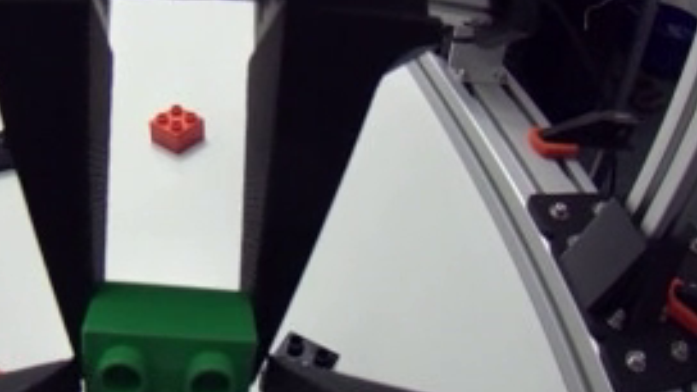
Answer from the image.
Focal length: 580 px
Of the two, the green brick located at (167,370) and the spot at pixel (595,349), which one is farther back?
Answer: Farther: the spot at pixel (595,349)
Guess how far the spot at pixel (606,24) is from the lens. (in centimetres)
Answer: About 174 centimetres.
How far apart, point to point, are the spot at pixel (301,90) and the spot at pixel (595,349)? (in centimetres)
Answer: It comes to 28 centimetres.
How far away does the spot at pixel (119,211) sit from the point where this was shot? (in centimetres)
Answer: Around 39 centimetres.
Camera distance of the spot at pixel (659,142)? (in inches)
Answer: 12 inches.
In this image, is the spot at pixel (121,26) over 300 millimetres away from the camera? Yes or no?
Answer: Yes
